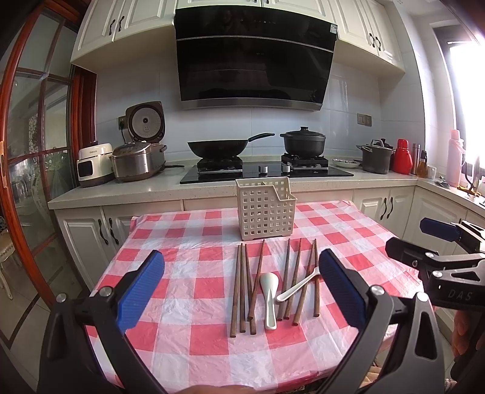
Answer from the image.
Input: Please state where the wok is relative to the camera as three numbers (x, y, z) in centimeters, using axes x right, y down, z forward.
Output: -9.3, -22.7, 83.3
